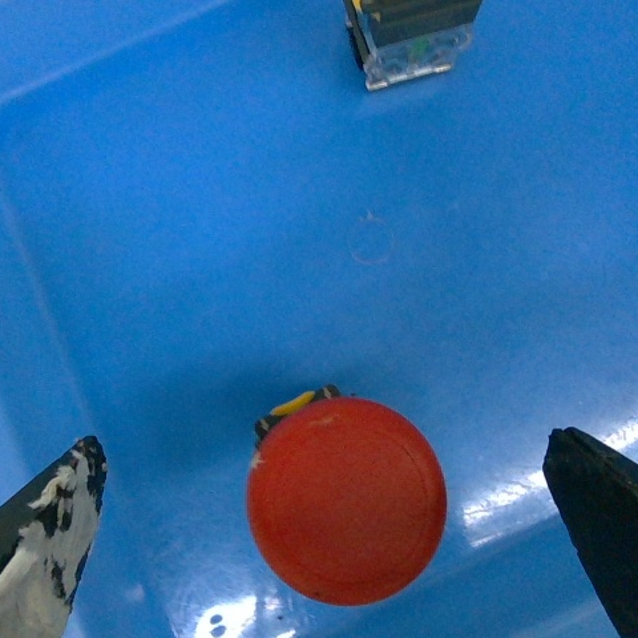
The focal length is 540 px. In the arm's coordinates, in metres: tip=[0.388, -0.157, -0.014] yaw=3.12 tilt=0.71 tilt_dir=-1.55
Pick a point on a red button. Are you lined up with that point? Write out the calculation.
Red button: at (347, 501)
Spot straight below the gripper: (328, 450)
Gap right in the picture ~ 0.003 m
Gap up in the picture ~ -0.010 m
Picture right, in the arm's axes = (cos(yaw), sin(yaw)) = (cos(3.12), sin(3.12)) = (-1.000, 0.022)
Picture up, in the arm's axes = (-sin(yaw), cos(yaw)) = (-0.022, -1.000)
Move = gap right * picture right + gap up * picture up = 0.003 * (-1.000, 0.022) + (-0.010) * (-0.022, -1.000) = (-0.003, 0.010) m
Goal = tip + move = (0.388, -0.157) + (-0.003, 0.010) = (0.385, -0.147) m
Length of the move = sqrt((-0.003)**2 + 0.010**2) = 0.010 m
Lined up (within 0.02 m)? 0.010 < 0.02, so yes
